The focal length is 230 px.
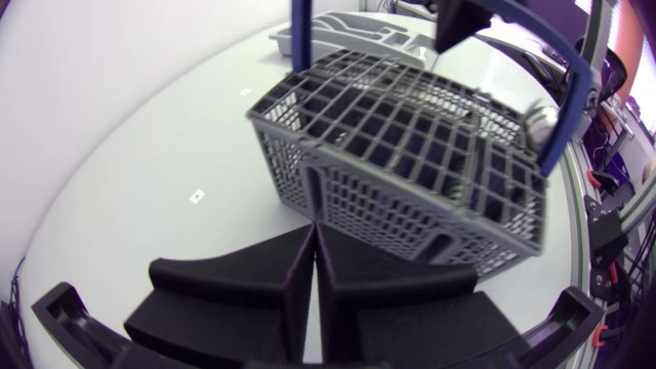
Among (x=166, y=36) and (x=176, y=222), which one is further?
(x=166, y=36)

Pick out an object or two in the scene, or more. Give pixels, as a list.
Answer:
- rounded gleam (541, 121)

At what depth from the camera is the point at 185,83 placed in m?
0.474

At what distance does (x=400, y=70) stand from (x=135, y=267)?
1.182ft

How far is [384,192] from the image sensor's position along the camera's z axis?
13.0cm

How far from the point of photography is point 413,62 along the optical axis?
41.2cm

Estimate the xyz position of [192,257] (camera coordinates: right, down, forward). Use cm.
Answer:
(-13.4, 9.7, 20.8)

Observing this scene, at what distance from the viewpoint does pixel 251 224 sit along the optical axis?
234mm

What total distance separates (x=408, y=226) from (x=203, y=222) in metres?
0.213

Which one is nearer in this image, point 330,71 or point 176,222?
point 330,71

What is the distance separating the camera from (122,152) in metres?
0.330

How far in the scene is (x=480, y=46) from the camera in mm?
601

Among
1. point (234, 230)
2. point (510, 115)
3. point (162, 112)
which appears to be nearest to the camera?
point (510, 115)

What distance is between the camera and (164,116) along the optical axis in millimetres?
389

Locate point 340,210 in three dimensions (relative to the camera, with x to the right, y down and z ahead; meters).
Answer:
(0.017, 0.034, 0.179)

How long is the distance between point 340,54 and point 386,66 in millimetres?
47

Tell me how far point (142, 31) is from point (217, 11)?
0.239m

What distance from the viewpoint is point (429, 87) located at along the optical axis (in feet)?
0.571
